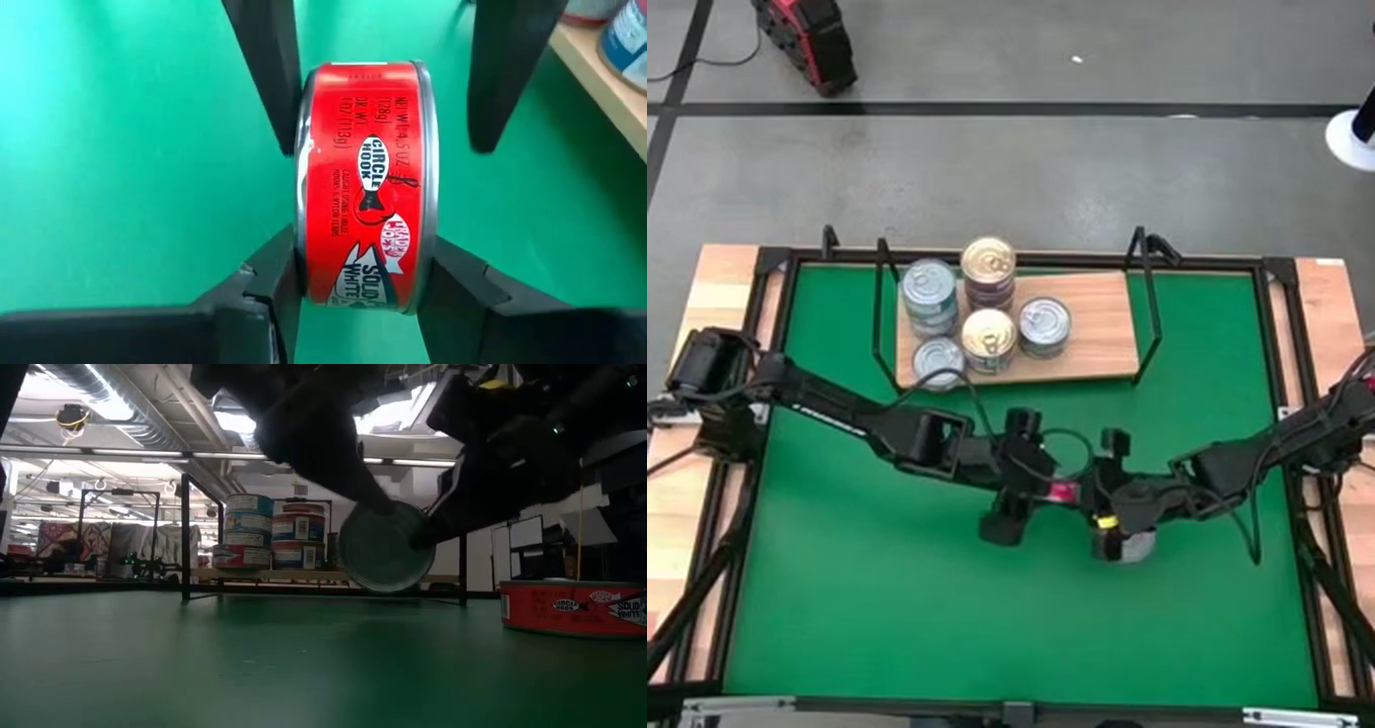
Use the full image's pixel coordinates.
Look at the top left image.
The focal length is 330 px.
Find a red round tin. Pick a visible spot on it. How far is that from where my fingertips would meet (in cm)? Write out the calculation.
Where the fingertips would meet: at (354, 237), depth ≈ 10.9 cm
Red round tin: at (361, 182), depth ≈ 7.9 cm
Forward = object depth - fingertip depth = 7.9 - 10.9 = -3.0 cm
Right of the fingertips ≈ -0.1 cm
Down from the fingertips ≈ -1.8 cm
Straight-line distance = √(forward² + right² + down²) = √((-3.0)² + (-0.1)² + (-1.8)²) = 3.5 cm
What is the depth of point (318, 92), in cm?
8.7
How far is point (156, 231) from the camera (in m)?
0.17
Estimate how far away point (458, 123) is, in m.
0.23
